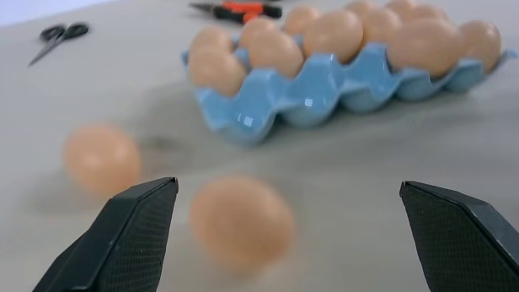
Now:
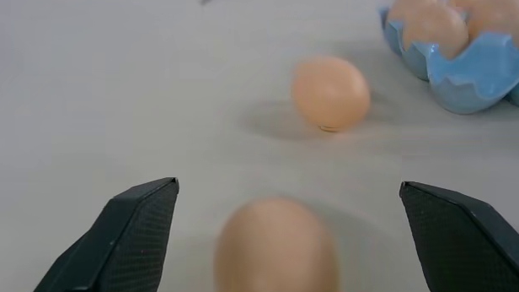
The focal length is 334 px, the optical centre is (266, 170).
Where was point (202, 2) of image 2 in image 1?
[30, 63]
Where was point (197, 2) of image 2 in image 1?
[25, 64]
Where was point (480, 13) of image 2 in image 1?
[253, 51]
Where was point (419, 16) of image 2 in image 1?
[198, 62]
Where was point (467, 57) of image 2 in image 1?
[241, 95]
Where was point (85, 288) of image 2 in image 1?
on the gripper
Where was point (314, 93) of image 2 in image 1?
[77, 165]
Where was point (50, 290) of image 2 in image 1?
on the gripper
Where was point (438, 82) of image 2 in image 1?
[219, 122]
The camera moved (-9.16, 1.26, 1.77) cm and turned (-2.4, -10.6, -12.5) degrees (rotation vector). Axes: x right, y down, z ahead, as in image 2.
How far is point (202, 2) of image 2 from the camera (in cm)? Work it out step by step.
In image 1: (30, 63)
Lens distortion: small
Corrected for the turn = (30, 63) rotated by (2.4, 10.6, 12.5) degrees = (136, 20)
Parallax in x = 136 - 202 = -66 px
Pixels from centre = 136 - 266 = -130 px
Depth = (focal length * move right - pixels from centre * move ahead) / parallax = (334 * (-9.16) - (-130) * 1.77) / (-66) = (-3059.44 - (-230.1)) / (-66) = -2829.34 / (-66) = 42.9 cm
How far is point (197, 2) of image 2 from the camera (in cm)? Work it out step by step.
In image 1: (25, 64)
Lens distortion: too large to triangulate
Estimated depth ≈ 43.4 cm
